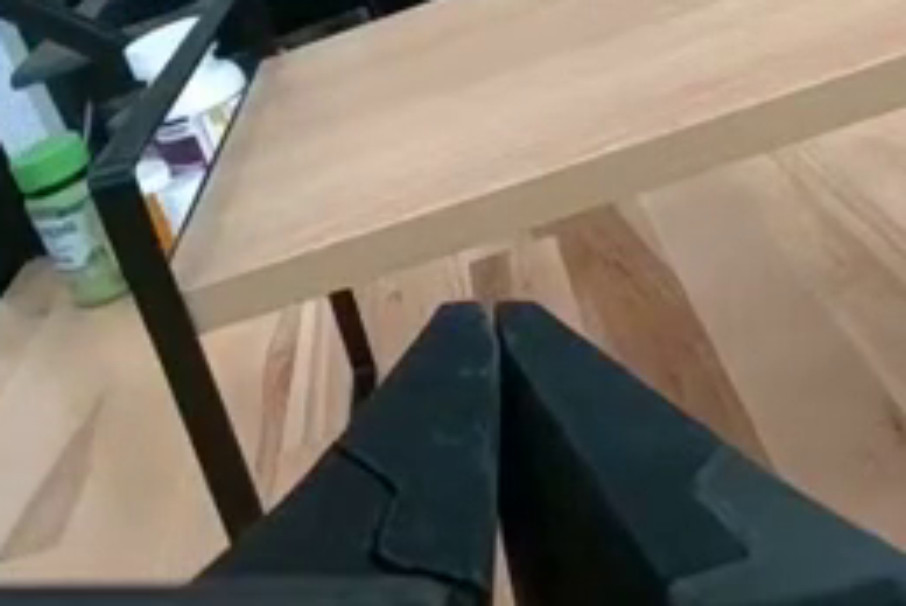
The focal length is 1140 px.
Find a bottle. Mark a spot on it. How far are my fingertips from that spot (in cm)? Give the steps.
Where the fingertips would meet: pixel (507, 345), depth: about 10.9 cm
Bottle: pixel (50, 162), depth: about 65.9 cm
Ahead = object depth - fingertip depth = 65.9 - 10.9 = 55.0 cm
Right of the fingertips: about -21.2 cm
Down from the fingertips: about -1.2 cm
Distance = sqrt(ahead^2 + right^2 + down^2) = sqrt(55.0^2 + (-21.2)^2 + (-1.2)^2) = 59.0 cm
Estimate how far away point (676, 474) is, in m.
0.07
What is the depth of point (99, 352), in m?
0.61
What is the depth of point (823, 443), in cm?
35.3
